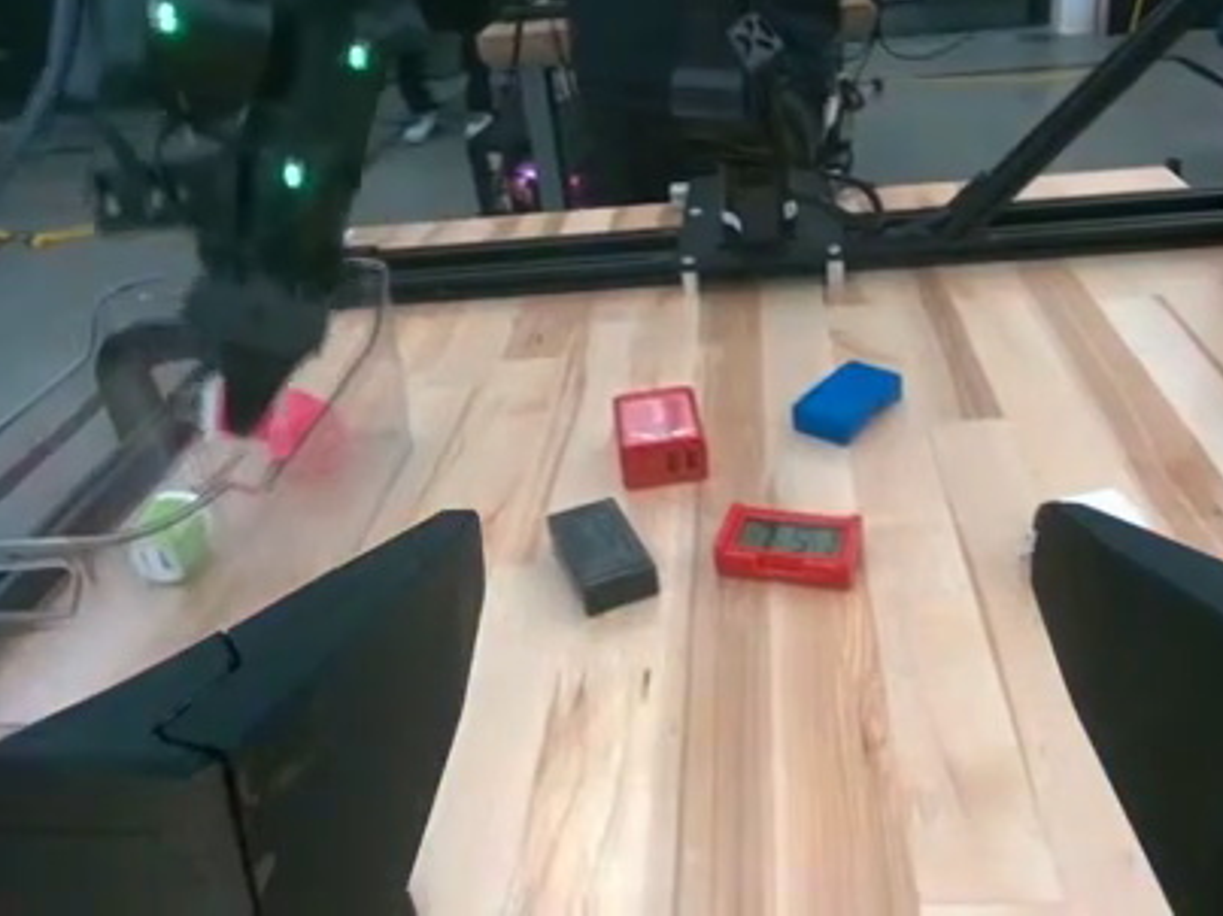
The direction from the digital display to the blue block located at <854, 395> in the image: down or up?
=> Up.
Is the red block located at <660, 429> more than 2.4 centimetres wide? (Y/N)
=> Y.
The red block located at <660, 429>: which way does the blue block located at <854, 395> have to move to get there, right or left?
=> Left.
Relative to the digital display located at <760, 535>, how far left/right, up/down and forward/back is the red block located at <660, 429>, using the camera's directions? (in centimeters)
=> Left by 5 centimetres, up by 5 centimetres, forward by 7 centimetres.
